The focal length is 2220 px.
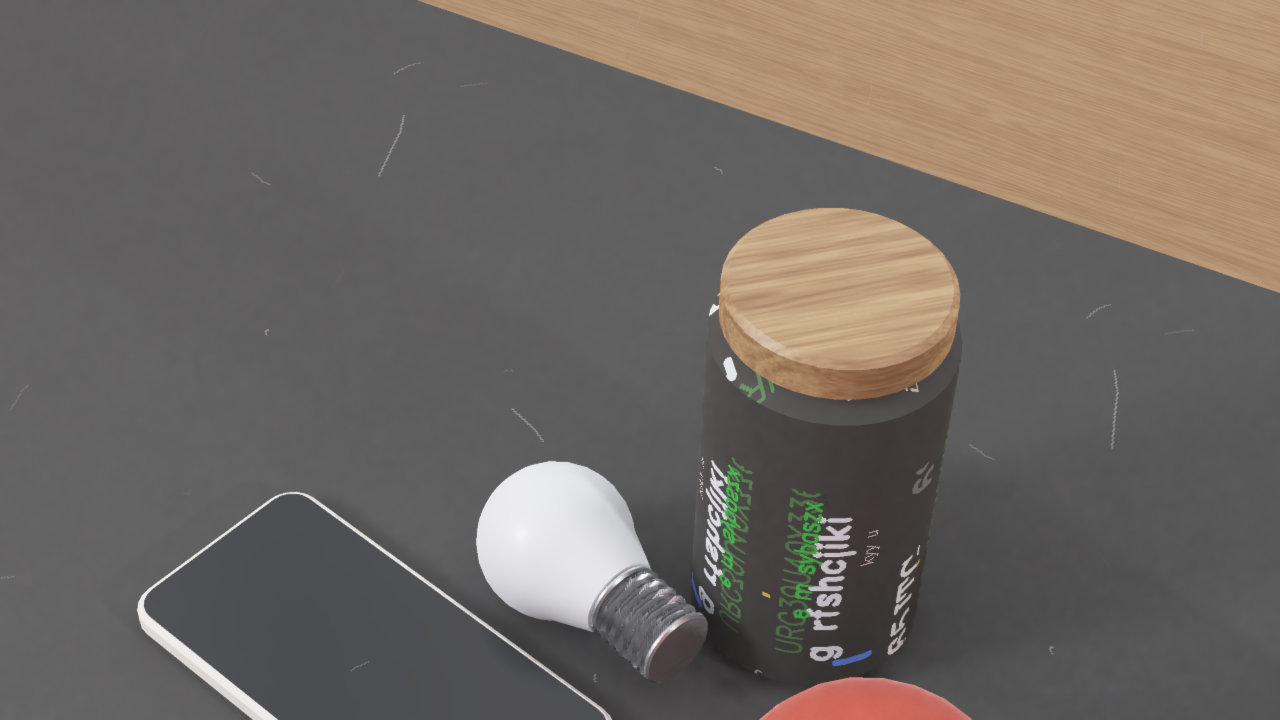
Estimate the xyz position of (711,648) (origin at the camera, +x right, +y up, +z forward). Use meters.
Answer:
(0.022, -0.089, 0.688)

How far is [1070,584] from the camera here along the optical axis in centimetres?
71.0

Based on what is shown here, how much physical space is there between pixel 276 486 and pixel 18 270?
14.8 cm

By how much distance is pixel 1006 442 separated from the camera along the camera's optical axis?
75.4 centimetres

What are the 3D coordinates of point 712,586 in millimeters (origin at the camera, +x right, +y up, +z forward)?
(22, -68, 666)

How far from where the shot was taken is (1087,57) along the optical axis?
229.1 centimetres

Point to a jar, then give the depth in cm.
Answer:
(822, 441), 59.7 cm

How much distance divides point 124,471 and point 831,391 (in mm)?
267

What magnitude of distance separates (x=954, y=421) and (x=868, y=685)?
188 mm

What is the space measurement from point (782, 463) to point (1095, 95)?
1.717 m

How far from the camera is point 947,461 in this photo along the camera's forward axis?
74.7cm

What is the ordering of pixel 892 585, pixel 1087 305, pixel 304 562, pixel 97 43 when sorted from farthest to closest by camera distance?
pixel 97 43
pixel 1087 305
pixel 304 562
pixel 892 585

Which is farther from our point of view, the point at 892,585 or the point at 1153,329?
the point at 1153,329

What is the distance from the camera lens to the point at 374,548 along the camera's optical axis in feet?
2.305

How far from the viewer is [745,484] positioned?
62.2 centimetres

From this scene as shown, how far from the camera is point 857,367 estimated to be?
582mm

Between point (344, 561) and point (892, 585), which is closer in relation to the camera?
point (892, 585)

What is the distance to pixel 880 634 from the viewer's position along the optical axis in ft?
2.181
